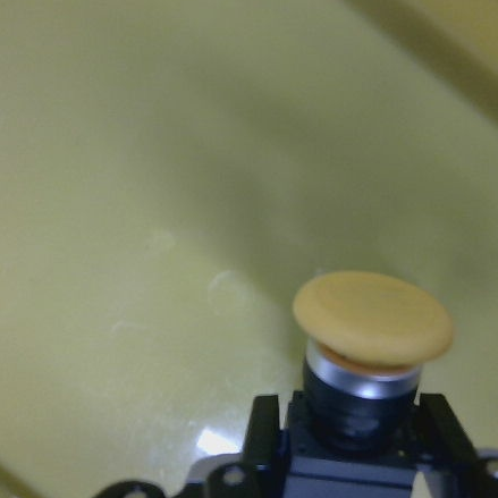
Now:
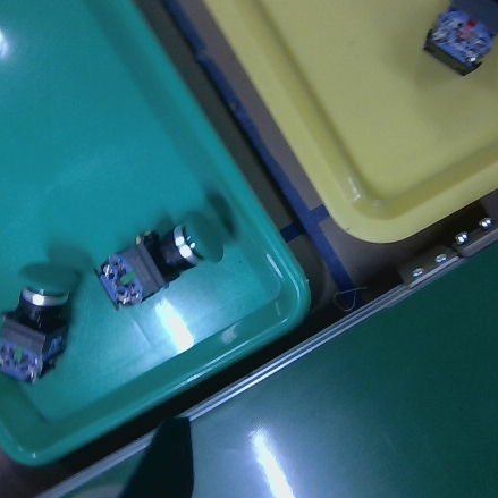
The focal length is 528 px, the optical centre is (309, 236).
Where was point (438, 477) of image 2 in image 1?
out of view
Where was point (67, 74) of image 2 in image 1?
out of view
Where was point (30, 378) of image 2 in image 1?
out of view
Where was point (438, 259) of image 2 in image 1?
out of view
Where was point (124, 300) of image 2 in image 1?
out of view
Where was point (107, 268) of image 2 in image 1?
out of view
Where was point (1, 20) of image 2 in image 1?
out of view
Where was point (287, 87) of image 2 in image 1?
out of view
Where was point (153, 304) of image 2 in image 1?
out of view
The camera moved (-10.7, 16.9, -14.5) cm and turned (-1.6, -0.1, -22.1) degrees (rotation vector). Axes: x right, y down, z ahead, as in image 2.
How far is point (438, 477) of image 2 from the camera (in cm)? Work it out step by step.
Match in image 1: out of view, so can't triangulate
Estimated depth ≈ 29.8 cm
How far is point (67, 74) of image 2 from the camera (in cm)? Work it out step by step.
Match in image 1: out of view, so can't triangulate
Estimated depth ≈ 35.6 cm
